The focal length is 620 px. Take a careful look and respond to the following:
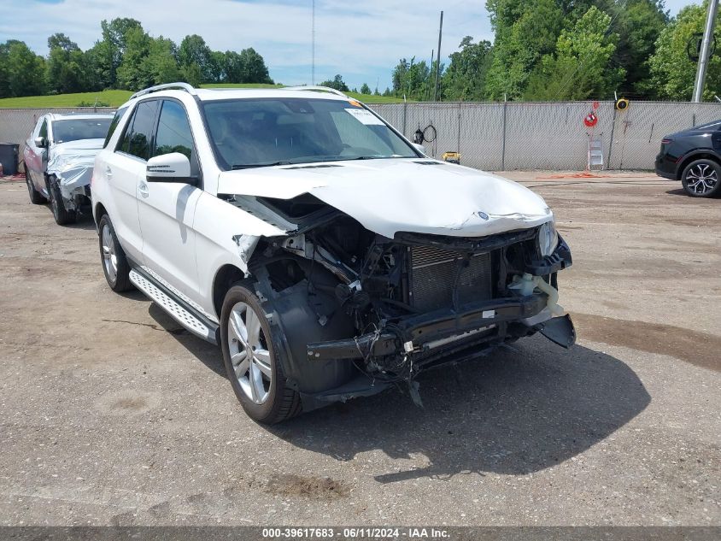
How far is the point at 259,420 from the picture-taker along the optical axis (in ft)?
11.8

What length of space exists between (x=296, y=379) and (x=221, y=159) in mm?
1651

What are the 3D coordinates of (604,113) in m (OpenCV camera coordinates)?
(8.10, -5.22, 20.46)

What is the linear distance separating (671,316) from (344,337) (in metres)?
3.68

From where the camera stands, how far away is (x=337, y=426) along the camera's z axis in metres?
3.67

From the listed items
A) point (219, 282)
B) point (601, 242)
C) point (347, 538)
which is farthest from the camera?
point (601, 242)

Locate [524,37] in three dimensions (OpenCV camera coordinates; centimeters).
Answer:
(1609, -2282, 6029)

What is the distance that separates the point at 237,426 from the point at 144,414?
646 mm

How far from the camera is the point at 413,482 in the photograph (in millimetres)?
3090

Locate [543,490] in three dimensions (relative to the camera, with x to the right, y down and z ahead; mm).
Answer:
(894, 1072, 3008)

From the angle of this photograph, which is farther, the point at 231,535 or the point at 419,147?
the point at 419,147

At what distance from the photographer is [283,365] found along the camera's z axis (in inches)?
128

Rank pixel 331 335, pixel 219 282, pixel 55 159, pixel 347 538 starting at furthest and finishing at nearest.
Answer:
pixel 55 159 > pixel 219 282 > pixel 331 335 > pixel 347 538

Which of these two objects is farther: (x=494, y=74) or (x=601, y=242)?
(x=494, y=74)

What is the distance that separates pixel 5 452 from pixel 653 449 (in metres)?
3.57

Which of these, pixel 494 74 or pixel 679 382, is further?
pixel 494 74

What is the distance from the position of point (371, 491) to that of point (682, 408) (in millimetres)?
2121

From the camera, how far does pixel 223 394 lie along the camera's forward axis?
4101 mm

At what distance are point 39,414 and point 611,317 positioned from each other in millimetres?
4623

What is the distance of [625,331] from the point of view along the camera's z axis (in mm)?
5213

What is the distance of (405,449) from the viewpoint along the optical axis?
3.39m

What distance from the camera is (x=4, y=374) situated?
447cm

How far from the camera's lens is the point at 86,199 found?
9.90 metres
